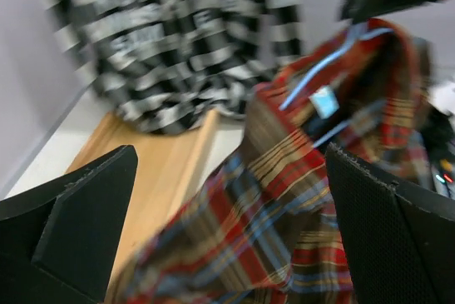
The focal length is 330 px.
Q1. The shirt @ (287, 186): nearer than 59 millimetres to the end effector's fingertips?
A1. No.

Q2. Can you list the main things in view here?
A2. Two plaid cloths, a wooden board, black gripper fingers

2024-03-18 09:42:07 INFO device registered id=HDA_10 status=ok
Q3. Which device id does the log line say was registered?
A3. The registered device id is HDA_10.

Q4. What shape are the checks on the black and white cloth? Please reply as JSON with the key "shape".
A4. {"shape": "square"}

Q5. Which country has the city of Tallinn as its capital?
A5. Estonia

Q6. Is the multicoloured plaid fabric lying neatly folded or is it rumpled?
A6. It is rumpled, with loose folds and part of it raised up.

